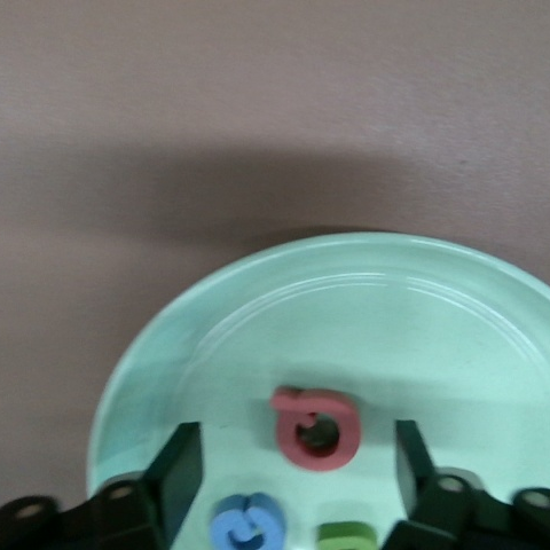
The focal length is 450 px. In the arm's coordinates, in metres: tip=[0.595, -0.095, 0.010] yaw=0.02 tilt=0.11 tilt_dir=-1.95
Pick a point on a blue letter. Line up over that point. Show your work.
Blue letter: pixel (246, 526)
Spot straight below the gripper: (298, 431)
Gap right in the image ≈ -0.023 m
Gap up in the image ≈ -0.043 m
Image right, in the arm's axes = (cos(yaw), sin(yaw)) = (cos(0.02), sin(0.02)) = (1.000, 0.020)
Image up, in the arm's axes = (-sin(yaw), cos(yaw)) = (-0.020, 1.000)
Move = gap right × image right + gap up × image up = -0.023 × (1.000, 0.020) + (-0.043) × (-0.020, 1.000) = (-0.022, -0.043) m
Target = tip + move = (0.595, -0.095) + (-0.022, -0.043) = (0.573, -0.138) m
Length of the move = √((-0.022)² + (-0.043)²) = 0.048 m
Lined up already (within 0.02 m)? 0.048 ≥ 0.02, so no
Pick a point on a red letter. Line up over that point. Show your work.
Red letter: pixel (315, 427)
Spot straight below the gripper: (298, 431)
Gap right in the image ≈ 0.006 m
Gap up in the image ≈ -0.001 m
Image right, in the arm's axes = (cos(yaw), sin(yaw)) = (cos(0.02), sin(0.02)) = (1.000, 0.020)
Image up, in the arm's axes = (-sin(yaw), cos(yaw)) = (-0.020, 1.000)
Move = gap right × image right + gap up × image up = 0.006 × (1.000, 0.020) + (-0.001) × (-0.020, 1.000) = (0.006, -0.001) m
Target = tip + move = (0.595, -0.095) + (0.006, -0.001) = (0.601, -0.096) m
Length of the move = √(0.006² + (-0.001)²) = 0.006 m
Lined up already (within 0.02 m)? 0.006 < 0.02, so yes
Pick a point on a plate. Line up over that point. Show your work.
Plate: pixel (508, 311)
Spot straight below the gripper: (298, 431)
Gap right in the image ≈ 0.074 m
Gap up in the image ≈ 0.049 m
Image right, in the arm's axes = (cos(yaw), sin(yaw)) = (cos(0.02), sin(0.02)) = (1.000, 0.020)
Image up, in the arm's axes = (-sin(yaw), cos(yaw)) = (-0.020, 1.000)
Move = gap right × image right + gap up × image up = 0.074 × (1.000, 0.020) + 0.049 × (-0.020, 1.000) = (0.073, 0.050) m
Target = tip + move = (0.595, -0.095) + (0.073, 0.050) = (0.668, -0.045) m
Length of the move = √(0.073² + 0.050²) = 0.088 m
Lined up already (within 0.02 m)? 0.088 ≥ 0.02, so no
